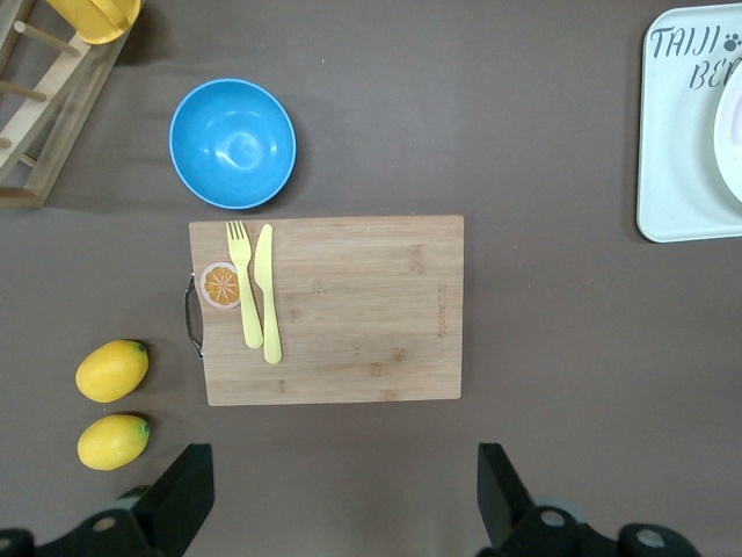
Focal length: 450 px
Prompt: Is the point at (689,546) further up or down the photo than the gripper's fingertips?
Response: In the photo, the point at (689,546) appears further down.

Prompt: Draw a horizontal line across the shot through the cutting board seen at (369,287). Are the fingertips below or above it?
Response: In the shot, the fingertips are below the cutting board seen at (369,287).

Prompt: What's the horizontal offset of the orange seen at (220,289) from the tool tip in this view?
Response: From here, 17.8 centimeters left.

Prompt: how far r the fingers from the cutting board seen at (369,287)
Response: Looks like 39.3 centimeters.

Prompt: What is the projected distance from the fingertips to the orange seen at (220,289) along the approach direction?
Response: Roughly 38.5 centimeters.

